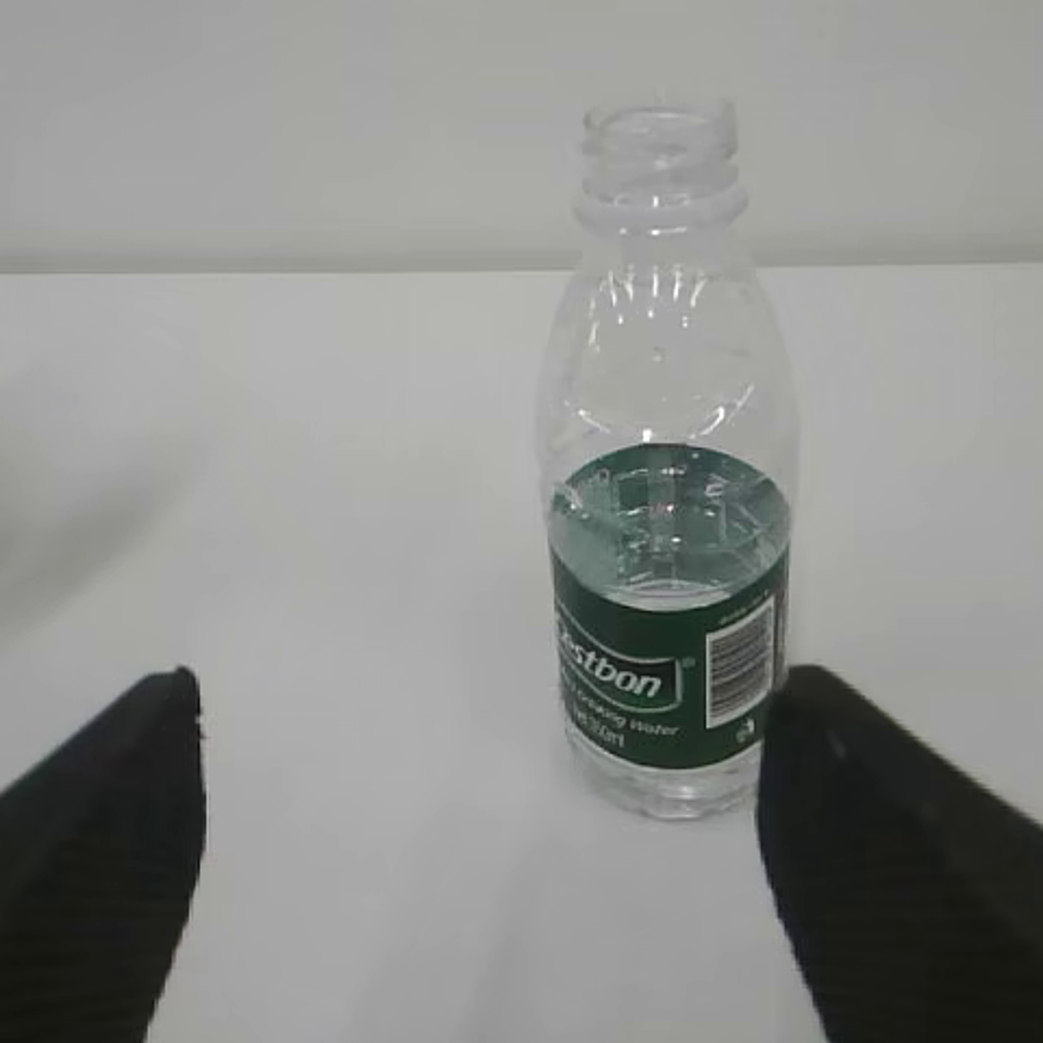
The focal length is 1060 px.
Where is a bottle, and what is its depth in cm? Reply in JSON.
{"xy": [668, 403], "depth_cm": 22.2}
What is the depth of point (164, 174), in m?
0.579
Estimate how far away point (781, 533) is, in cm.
24.1
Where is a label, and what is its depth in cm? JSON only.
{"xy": [668, 689], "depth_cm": 25.0}
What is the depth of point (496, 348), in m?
0.500
